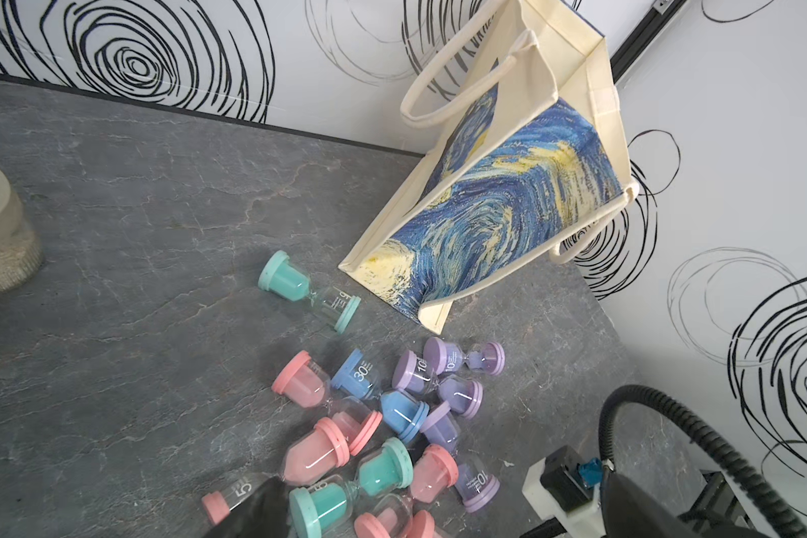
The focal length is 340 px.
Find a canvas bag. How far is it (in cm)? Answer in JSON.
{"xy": [520, 178], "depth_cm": 34.6}
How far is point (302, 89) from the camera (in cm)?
51.8
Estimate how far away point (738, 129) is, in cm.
57.9
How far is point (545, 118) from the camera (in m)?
0.273
